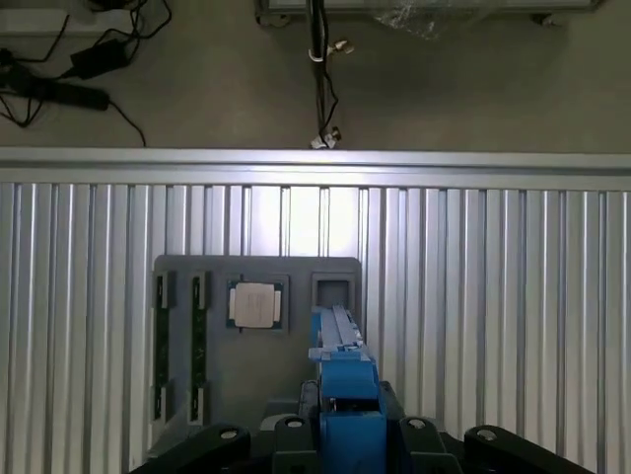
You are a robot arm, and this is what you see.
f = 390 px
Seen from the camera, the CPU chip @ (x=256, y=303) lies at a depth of 0.371 m.
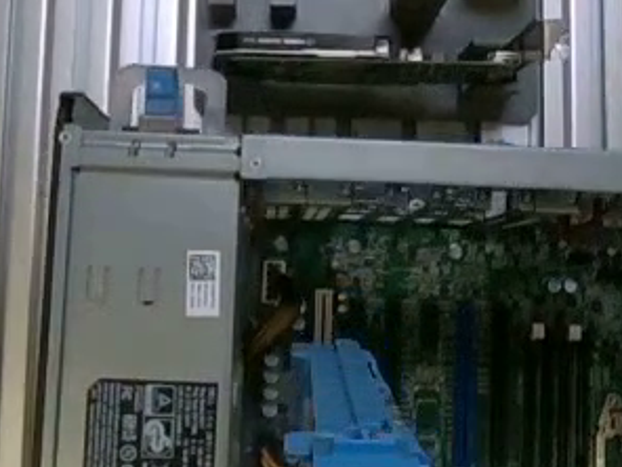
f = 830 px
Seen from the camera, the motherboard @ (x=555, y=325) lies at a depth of 0.476 m.
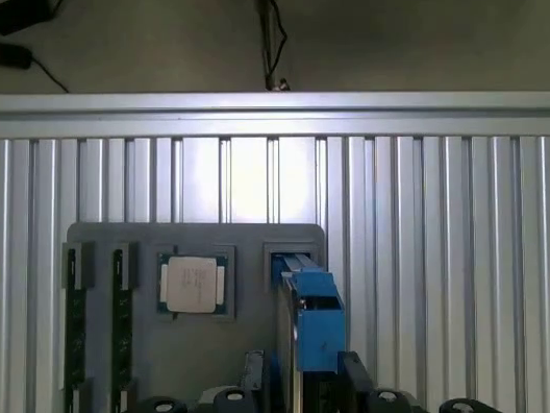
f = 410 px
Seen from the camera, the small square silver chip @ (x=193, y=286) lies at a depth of 0.314 m.
